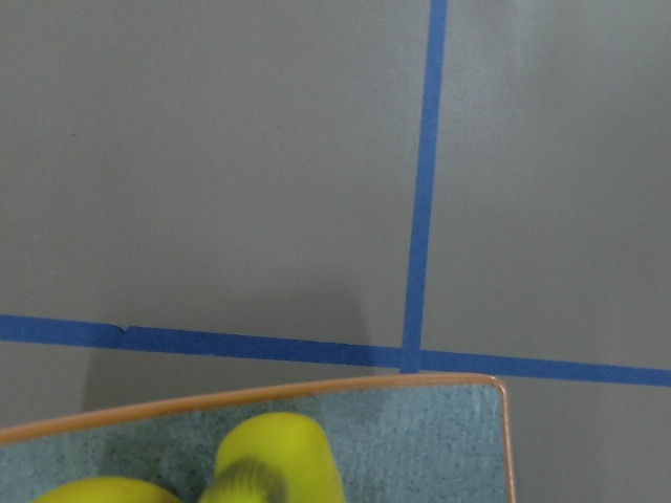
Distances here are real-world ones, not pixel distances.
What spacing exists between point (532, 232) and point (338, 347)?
12.8cm

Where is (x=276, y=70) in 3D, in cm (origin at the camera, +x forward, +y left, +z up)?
(23.7, 2.9, 8.9)

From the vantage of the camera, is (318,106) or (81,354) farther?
(318,106)

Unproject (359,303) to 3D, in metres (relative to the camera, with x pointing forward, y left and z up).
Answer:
(0.237, -0.011, -0.024)

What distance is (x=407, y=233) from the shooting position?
0.248m

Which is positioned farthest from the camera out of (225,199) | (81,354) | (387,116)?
(387,116)

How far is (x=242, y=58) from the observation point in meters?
0.232

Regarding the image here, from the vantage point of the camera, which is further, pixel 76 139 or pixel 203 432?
pixel 76 139

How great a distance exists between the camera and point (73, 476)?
147mm

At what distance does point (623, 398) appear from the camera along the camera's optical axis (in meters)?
0.278

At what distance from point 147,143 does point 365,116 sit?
0.106 m

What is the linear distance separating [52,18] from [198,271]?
0.126m

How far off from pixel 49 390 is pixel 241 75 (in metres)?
0.160

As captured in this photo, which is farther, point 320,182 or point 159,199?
point 320,182

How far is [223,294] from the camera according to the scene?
219 millimetres

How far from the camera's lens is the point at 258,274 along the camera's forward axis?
8.83 inches

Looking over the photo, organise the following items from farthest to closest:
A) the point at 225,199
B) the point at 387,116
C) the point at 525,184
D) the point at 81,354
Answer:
the point at 525,184
the point at 387,116
the point at 225,199
the point at 81,354

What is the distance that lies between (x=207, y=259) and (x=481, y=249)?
142 mm

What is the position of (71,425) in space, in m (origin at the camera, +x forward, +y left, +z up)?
(0.144, 0.078, -0.051)

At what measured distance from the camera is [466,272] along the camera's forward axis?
0.256 metres

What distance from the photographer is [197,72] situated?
0.740ft

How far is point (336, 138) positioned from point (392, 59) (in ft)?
0.183

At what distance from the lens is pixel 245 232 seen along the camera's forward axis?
0.737 ft
